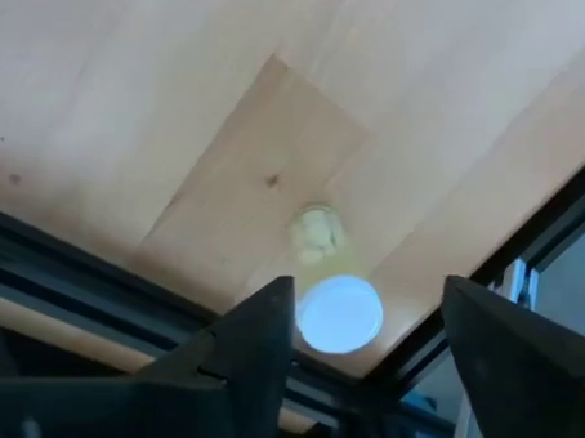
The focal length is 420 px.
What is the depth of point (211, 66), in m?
0.145
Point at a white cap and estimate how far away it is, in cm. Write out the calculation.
Pixel: (339, 308)
Endpoints: (301, 334), (378, 295)
Apparent size = √((378 − 301)² + (334 − 295)²) = 86 px
Real size ≈ 2.7 cm
Depth = focal length × real size ÷ apparent size = 420 × 2.7 ÷ 86 = 13.2 cm
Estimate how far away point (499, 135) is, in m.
0.176
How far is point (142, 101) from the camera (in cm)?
14.7
